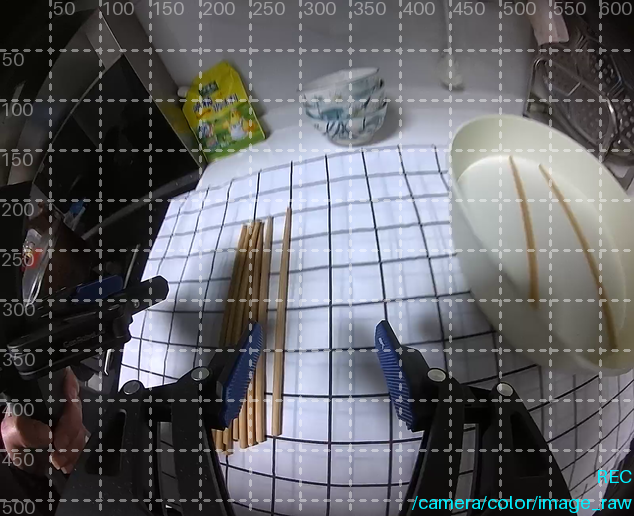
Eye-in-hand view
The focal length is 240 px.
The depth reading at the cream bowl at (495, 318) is 14.3 centimeters.
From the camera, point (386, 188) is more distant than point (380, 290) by 5.4 centimeters.
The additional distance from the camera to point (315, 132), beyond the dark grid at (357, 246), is 13.3 centimeters.
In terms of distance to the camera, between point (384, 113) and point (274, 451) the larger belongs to point (384, 113).
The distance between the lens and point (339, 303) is 21.4 centimeters.
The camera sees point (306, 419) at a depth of 17.1 centimeters.
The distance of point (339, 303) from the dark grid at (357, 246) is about 6.1 centimeters.
